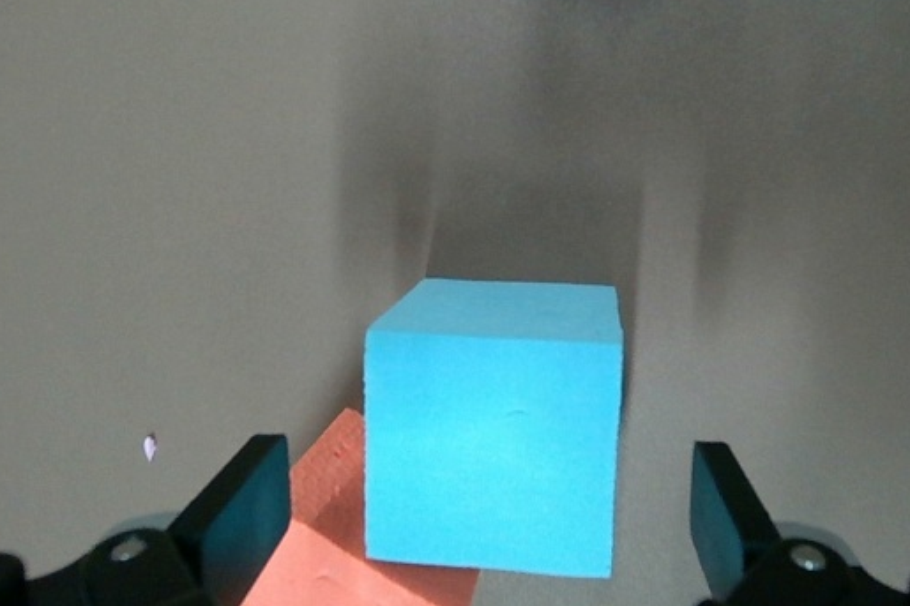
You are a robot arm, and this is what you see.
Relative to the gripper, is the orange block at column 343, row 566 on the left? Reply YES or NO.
YES
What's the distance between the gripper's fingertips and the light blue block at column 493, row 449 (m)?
0.007 metres
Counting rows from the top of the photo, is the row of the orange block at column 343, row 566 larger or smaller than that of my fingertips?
larger
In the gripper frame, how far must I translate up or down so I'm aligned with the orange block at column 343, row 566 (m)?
down: 0.027 metres
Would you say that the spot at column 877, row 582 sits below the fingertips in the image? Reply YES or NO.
YES
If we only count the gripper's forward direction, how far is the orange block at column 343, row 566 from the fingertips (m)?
0.006 metres
